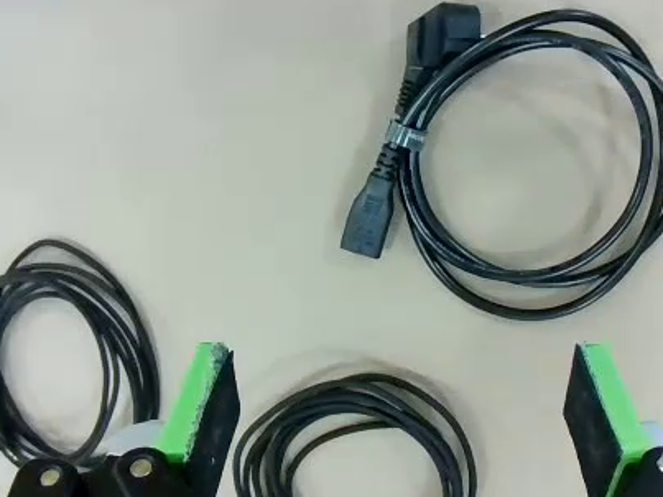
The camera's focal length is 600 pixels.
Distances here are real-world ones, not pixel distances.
What's the distance between pixel 272,455 and pixel 560,201? Tell me briefly.
~8.8 inches
If I'm looking through this camera, how far away is pixel 168,15? Tell me briefly.
Looks like 13.4 inches.
Depth reading at pixel 295,94? Tell me briefly.
13.0 inches.
Which is the far one, pixel 282,297 or pixel 649,461? Tell me briefly.
Pixel 282,297 is further away.
